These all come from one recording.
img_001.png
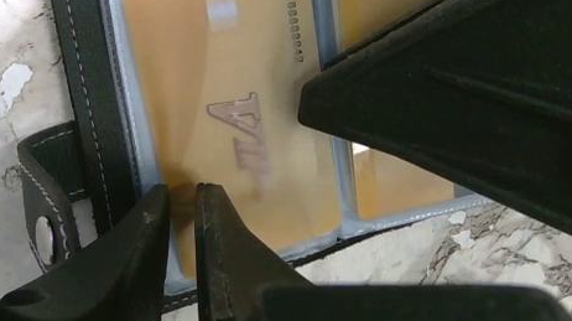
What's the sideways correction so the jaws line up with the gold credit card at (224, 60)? It comes to 0.5 inches right.
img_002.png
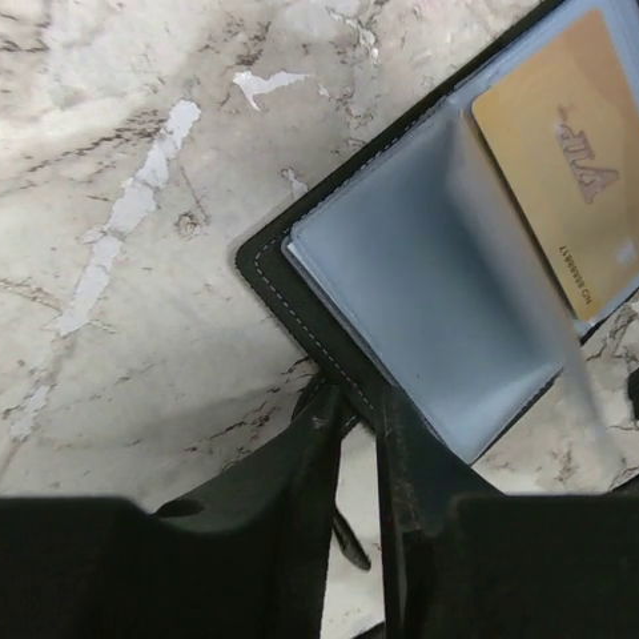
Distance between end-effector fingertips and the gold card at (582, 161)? I'd put it at 4.1 inches.
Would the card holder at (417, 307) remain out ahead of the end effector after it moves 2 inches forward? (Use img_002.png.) no
